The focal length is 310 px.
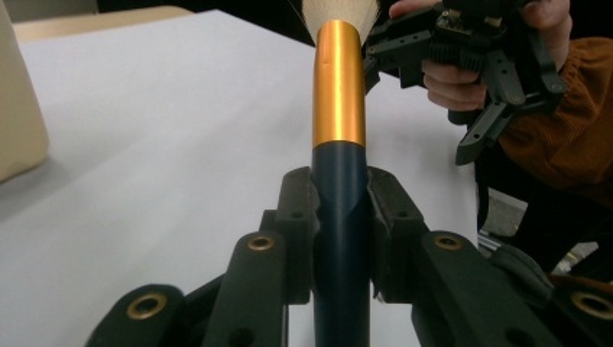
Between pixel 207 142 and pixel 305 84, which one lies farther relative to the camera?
pixel 305 84

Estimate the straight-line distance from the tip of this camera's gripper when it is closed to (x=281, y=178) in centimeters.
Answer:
15.8

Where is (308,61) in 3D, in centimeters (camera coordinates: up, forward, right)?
(17.9, 50.2, 0.3)

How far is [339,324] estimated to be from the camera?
75mm

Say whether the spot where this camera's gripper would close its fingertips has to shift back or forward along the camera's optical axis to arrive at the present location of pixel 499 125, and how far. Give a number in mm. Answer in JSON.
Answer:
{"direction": "forward", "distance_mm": 74}

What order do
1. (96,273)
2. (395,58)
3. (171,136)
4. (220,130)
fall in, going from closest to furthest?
1. (96,273)
2. (395,58)
3. (171,136)
4. (220,130)

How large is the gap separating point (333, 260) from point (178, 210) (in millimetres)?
169

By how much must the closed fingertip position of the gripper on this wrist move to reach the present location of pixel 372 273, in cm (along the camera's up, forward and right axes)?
(-1.8, -3.4, 0.7)

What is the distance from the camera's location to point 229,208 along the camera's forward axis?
228mm

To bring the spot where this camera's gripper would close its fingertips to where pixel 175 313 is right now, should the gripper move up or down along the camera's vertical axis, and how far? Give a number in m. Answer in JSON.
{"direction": "down", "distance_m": 0.018}

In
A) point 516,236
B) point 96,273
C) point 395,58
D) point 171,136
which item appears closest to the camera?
point 96,273

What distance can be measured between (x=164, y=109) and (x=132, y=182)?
4.18 inches

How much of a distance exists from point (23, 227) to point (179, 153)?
0.11 metres

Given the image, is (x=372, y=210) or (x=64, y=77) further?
(x=64, y=77)

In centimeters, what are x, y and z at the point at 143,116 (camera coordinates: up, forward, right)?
(5.3, 28.8, -15.0)

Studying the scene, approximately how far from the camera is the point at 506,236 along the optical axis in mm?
1354

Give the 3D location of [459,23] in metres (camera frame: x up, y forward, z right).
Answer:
(0.108, 0.225, 0.110)

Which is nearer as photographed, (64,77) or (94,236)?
(94,236)

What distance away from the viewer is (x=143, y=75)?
0.34 m

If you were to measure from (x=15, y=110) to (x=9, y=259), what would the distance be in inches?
3.33

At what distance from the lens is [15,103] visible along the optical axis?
180 mm

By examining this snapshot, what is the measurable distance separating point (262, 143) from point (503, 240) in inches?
54.45

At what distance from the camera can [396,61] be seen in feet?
0.79

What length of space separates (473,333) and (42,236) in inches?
8.70

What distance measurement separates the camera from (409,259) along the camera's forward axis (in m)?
0.07

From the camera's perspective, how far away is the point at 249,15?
1.13 metres

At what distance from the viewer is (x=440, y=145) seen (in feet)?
1.27
